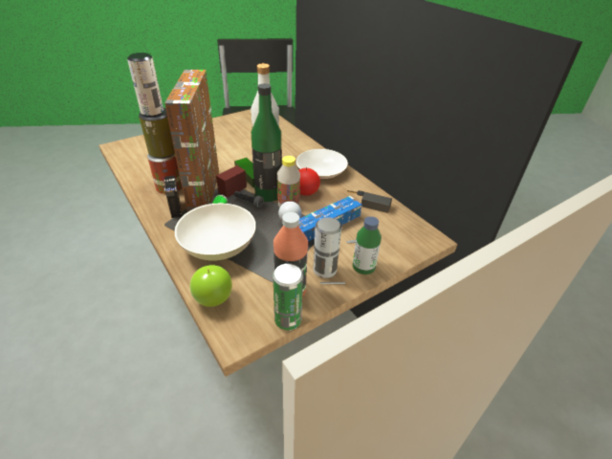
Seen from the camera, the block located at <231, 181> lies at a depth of 1075 mm.
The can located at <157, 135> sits 988 mm from the camera.
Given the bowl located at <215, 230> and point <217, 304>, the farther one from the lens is the bowl located at <215, 230>.
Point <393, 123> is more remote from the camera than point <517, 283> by 658 mm.
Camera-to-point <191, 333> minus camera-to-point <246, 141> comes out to 411 mm.
